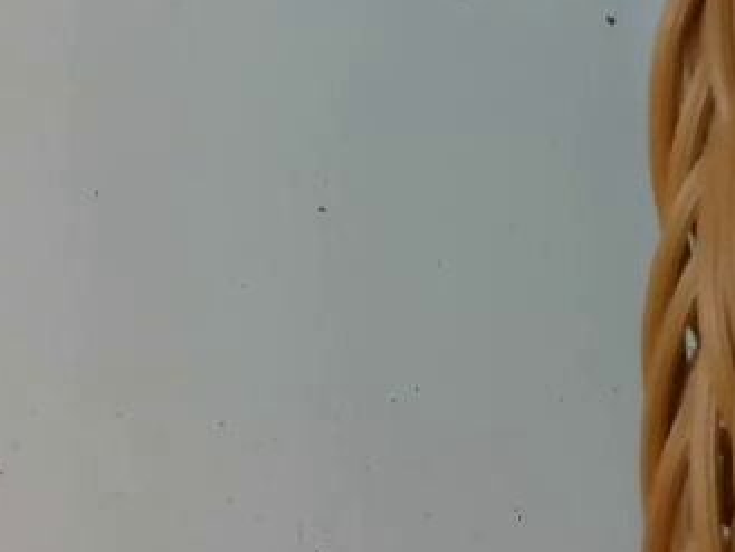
Between the spot at (340, 550) and the spot at (68, 103), what's the distance, in centimeters?
=> 11.5
From this vantage point, how far off is the spot at (235, 510), in centimeters?
=> 30.2
Let me know the depth of the spot at (65, 524). (Unit: centimeters)
=> 29.0
How distant is the spot at (65, 524) from the spot at (423, 481), in centimeters?
=> 8.0
How far from the camera would you say the spot at (423, 481) is, in centimeters?
=> 31.4
Let me know the depth of the spot at (499, 434). (Unit: centimeters)
=> 31.6
Along the viewing direction, how far away is the spot at (438, 41), in centimeters?
=> 32.6
